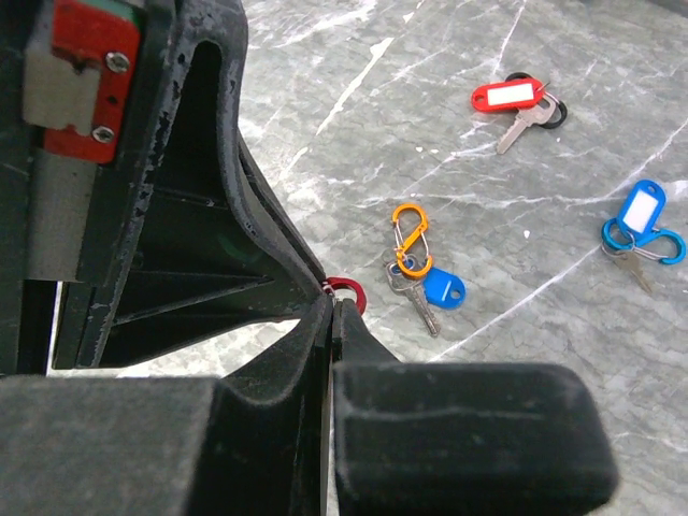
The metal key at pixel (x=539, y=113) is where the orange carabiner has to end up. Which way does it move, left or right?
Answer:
right
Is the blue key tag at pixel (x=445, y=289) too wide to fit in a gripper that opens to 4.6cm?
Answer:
no
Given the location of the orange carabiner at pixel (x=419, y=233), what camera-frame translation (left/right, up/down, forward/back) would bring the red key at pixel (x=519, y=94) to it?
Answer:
7.3cm left, 9.9cm down, 1.6cm back
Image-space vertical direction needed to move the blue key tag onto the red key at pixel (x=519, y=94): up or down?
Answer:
up
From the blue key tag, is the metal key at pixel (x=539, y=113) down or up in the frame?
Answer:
up
